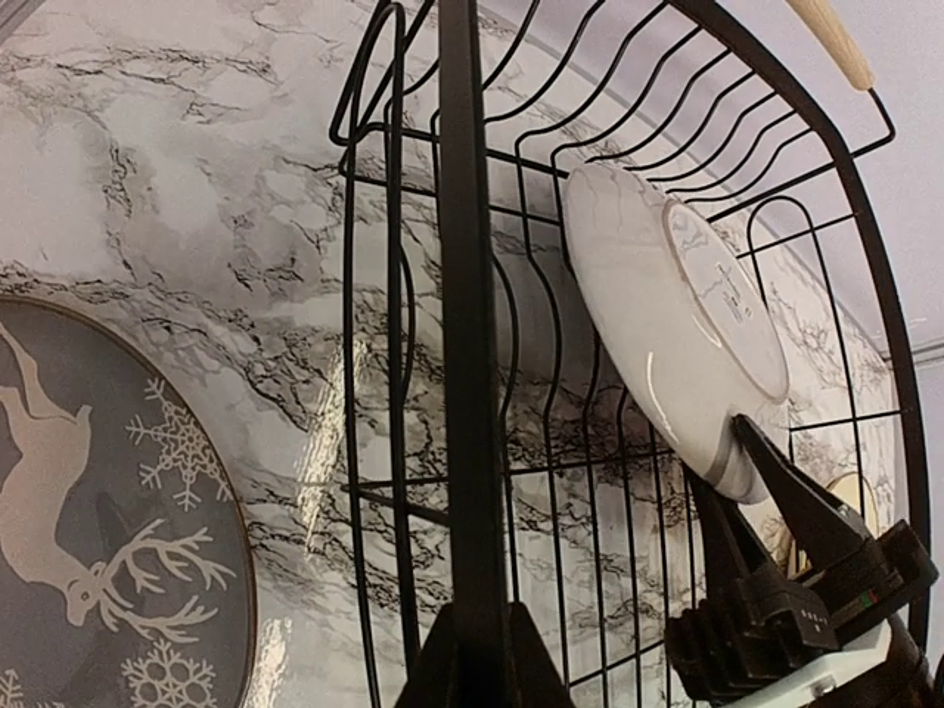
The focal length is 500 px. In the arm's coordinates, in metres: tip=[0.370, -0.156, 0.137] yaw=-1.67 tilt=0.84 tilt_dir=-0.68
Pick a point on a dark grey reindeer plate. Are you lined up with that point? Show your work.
Dark grey reindeer plate: at (129, 590)
Spot straight below the gripper: (334, 553)
Offset right in the picture ≈ -0.090 m
Offset up in the picture ≈ -0.018 m
Picture right, in the arm's axes = (cos(yaw), sin(yaw)) = (cos(-1.67), sin(-1.67)) = (-0.099, -0.995)
Picture up, in the arm's axes = (-sin(yaw), cos(yaw)) = (0.995, -0.099)
Move = offset right × picture right + offset up × picture up = -0.090 × (-0.099, -0.995) + (-0.018) × (0.995, -0.099) = (-0.009, 0.091) m
Goal = tip + move = (0.370, -0.156) + (-0.009, 0.091) = (0.361, -0.065) m
Distance to move = √((-0.009)² + 0.091²) = 0.091 m
Lined up (within 0.02 m)? 0.091 ≥ 0.02, so no
